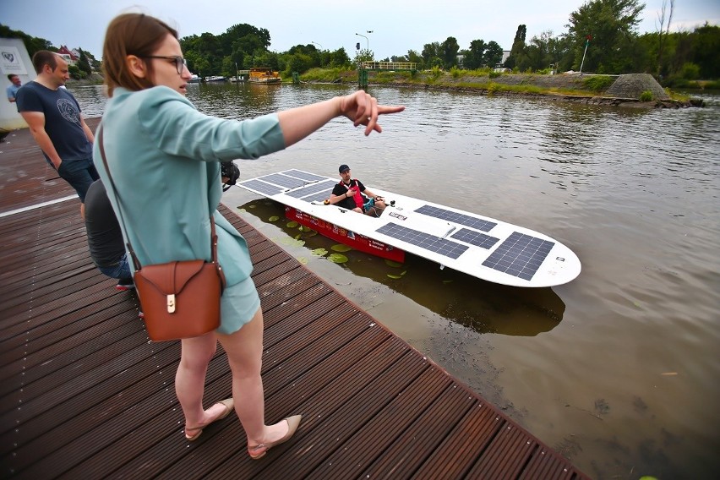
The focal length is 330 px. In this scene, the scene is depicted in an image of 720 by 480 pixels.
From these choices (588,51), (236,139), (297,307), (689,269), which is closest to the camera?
(236,139)

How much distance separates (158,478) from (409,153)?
49.8 feet

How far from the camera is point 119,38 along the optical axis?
1.23 metres

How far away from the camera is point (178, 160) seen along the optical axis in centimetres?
129

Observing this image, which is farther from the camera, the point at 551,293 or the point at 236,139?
the point at 551,293

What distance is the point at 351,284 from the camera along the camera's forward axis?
674 cm

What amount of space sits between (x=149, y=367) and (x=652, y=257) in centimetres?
945

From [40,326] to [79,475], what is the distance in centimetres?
212

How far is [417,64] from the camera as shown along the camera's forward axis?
61000 millimetres

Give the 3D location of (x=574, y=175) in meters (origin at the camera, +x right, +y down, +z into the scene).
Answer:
(7.99, -2.41, 12.30)

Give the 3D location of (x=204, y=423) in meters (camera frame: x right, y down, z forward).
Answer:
(-1.18, 1.40, 2.52)

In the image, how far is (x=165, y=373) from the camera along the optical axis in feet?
10.2

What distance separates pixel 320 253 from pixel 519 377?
15.6 ft

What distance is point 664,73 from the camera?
34.1 metres

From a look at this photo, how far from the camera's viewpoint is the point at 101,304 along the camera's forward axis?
13.0 ft

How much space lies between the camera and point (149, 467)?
2.36 meters

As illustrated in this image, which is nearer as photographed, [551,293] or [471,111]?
[551,293]

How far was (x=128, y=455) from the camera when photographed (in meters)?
2.43

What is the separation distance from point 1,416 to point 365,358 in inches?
119

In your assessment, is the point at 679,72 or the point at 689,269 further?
the point at 679,72

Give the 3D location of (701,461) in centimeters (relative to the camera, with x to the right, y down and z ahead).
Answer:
(368, 239, 355)

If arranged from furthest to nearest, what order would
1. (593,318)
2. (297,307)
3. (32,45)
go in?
(32,45) > (593,318) > (297,307)

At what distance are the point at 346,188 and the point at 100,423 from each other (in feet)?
20.0
